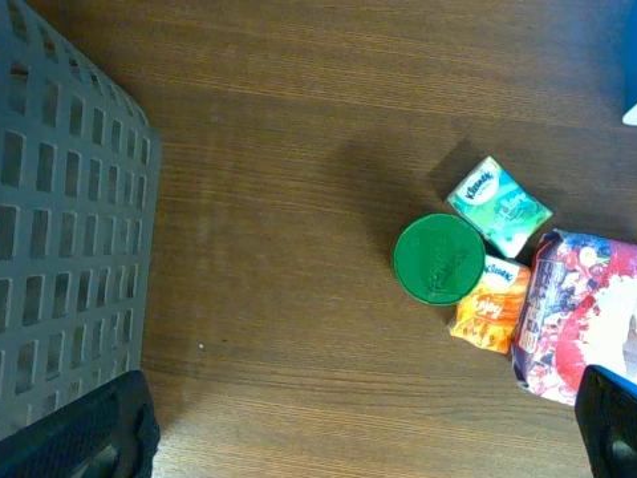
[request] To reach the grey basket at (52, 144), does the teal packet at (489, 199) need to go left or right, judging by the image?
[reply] left
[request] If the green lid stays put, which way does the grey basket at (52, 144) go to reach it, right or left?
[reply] right
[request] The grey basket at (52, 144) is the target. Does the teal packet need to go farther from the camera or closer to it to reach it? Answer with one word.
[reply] closer
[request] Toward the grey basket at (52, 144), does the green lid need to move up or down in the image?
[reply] up
